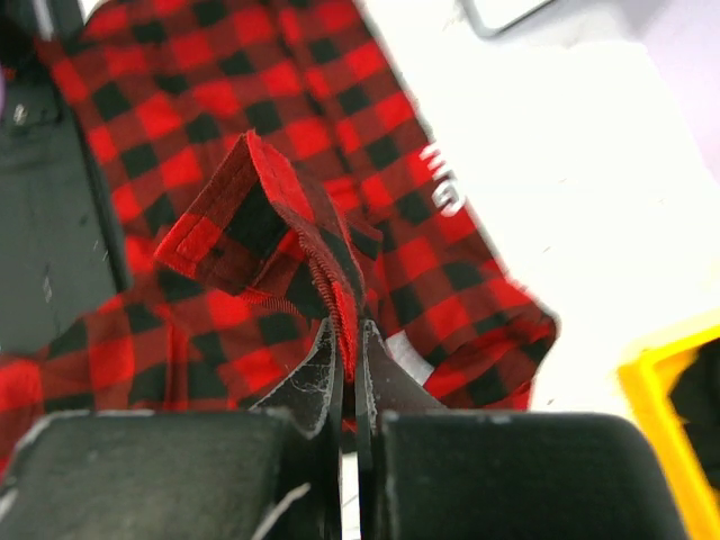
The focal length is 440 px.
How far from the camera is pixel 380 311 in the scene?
47.3cm

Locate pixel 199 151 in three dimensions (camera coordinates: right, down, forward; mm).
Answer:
(-175, -132, 484)

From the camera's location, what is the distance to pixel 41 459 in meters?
0.032

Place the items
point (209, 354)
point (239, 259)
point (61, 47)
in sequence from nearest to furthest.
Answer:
1. point (239, 259)
2. point (209, 354)
3. point (61, 47)

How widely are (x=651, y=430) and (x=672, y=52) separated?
0.488 meters

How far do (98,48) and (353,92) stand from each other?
296 millimetres

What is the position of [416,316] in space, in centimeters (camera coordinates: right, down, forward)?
(6.2, 4.9, 46.8)

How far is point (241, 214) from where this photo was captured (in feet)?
0.536

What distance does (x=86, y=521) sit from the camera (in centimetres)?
2.9

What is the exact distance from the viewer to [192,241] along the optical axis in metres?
0.154

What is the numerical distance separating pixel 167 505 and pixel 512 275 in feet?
1.705

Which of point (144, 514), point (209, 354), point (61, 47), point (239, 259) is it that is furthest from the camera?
point (61, 47)

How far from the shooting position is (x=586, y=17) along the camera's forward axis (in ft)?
2.040

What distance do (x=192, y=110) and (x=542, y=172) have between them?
42.8cm

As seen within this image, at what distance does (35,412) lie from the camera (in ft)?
1.258

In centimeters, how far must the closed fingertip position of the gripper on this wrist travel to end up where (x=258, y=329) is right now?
32.2

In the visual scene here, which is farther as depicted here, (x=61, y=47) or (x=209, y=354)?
(x=61, y=47)

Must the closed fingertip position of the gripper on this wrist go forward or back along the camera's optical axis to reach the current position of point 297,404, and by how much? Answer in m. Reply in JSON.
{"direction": "back", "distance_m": 0.068}

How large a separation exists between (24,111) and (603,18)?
75.4cm

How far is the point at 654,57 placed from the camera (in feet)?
1.986

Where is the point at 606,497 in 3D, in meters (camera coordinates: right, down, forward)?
(0.017, 0.016, 0.030)

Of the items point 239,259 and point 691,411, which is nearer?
point 239,259

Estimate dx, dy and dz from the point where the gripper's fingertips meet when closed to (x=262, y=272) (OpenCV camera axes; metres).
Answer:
(-0.037, -0.020, 0.030)

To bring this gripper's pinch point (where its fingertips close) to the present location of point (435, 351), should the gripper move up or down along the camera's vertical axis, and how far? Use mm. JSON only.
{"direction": "down", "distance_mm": 62}

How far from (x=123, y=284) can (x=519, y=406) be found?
1.395 feet

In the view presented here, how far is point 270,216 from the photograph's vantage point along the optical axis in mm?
173

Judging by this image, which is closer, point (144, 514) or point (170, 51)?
point (144, 514)
